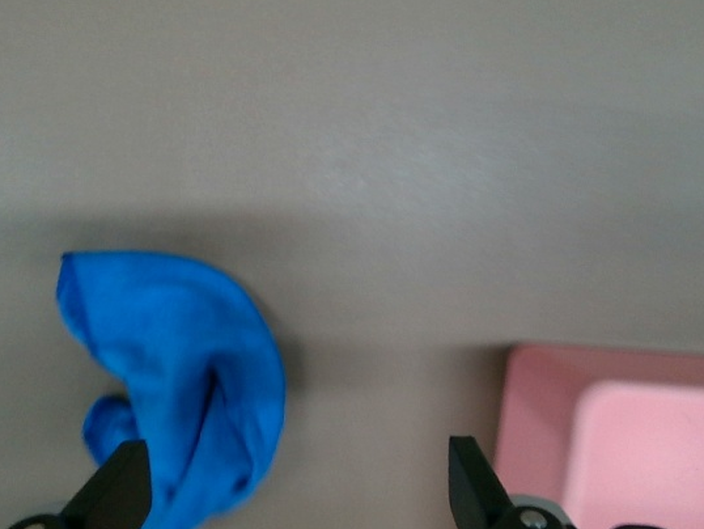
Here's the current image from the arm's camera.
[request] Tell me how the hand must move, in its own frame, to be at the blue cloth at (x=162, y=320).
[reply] Left by 8.5 cm, up by 1.2 cm and forward by 12.9 cm
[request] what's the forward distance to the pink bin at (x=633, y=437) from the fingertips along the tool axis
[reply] About 11.7 cm
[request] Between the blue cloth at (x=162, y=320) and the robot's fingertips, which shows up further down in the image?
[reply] The robot's fingertips
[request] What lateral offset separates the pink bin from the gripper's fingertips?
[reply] Right by 18.5 cm
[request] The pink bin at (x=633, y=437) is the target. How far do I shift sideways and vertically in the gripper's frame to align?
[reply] Right by 18.5 cm and down by 5.5 cm
